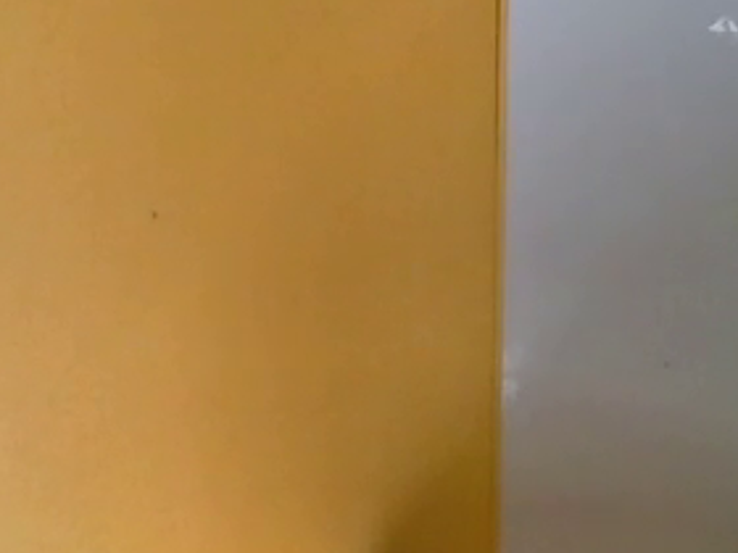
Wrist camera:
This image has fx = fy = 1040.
[INFO] camera depth of the spot at pixel [380, 522]: 9 cm.
[INFO] proximity winner the spot at pixel [628, 312] vs the spot at pixel [333, 446]: The spot at pixel [628, 312].
[INFO] the spot at pixel [570, 541] distance from lens: 8 cm.
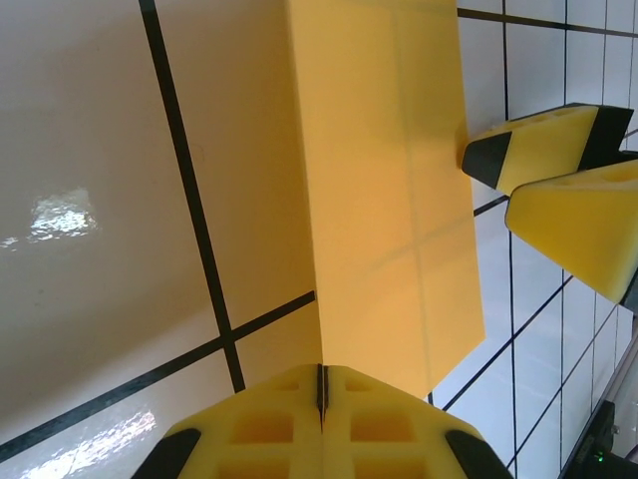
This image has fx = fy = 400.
[INFO] camera depth of the spot at pixel [230, 366]: 12 cm.
[INFO] proximity winner the spot at pixel [593, 227] vs the spot at pixel [412, 106]: The spot at pixel [593, 227].
[INFO] the spot at pixel [603, 344] distance from lens: 45 cm.
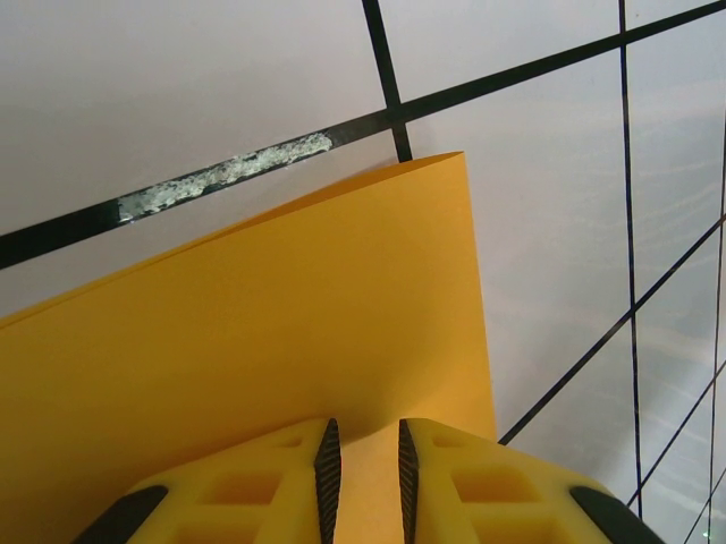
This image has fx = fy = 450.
[INFO] camera depth of the spot at pixel [253, 422]: 8 cm.
[INFO] proximity winner the spot at pixel [677, 84] vs the spot at pixel [453, 518]: The spot at pixel [453, 518].
[INFO] the spot at pixel [167, 355] distance from lens: 7 cm.
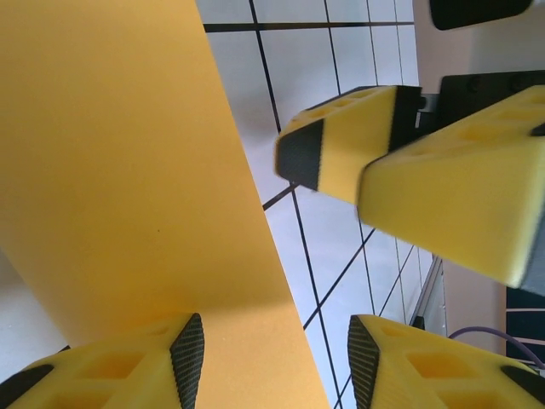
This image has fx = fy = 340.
[INFO] camera depth of the spot at pixel [359, 204]: 8 cm.
[INFO] proximity winner the spot at pixel [349, 209] vs the spot at pixel [460, 32]: The spot at pixel [349, 209].
[INFO] the spot at pixel [388, 161] distance from lens: 8 cm.
